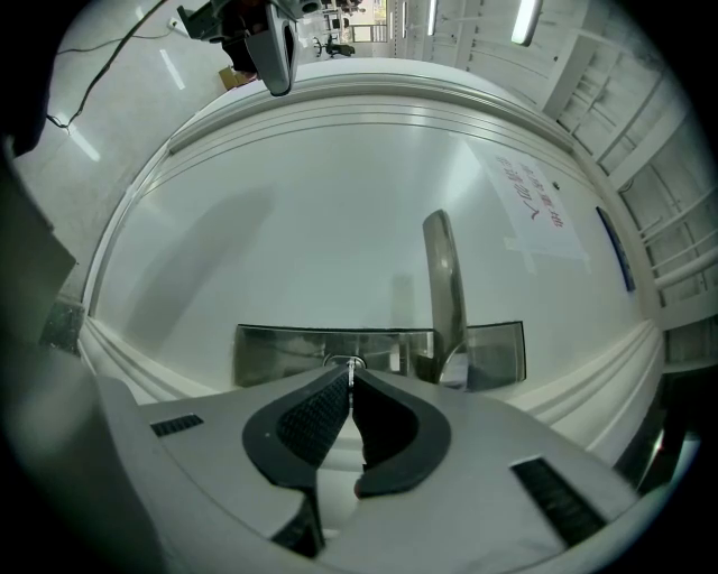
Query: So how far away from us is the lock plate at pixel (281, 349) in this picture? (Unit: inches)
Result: 6.3 inches
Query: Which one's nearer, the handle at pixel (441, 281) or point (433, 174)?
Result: the handle at pixel (441, 281)
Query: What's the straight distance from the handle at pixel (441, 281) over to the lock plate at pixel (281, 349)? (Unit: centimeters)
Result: 16.2 centimeters
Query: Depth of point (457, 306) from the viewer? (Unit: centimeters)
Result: 10.3 centimeters
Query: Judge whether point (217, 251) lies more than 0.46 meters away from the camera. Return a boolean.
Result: false
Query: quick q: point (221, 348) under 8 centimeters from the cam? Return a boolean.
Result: false
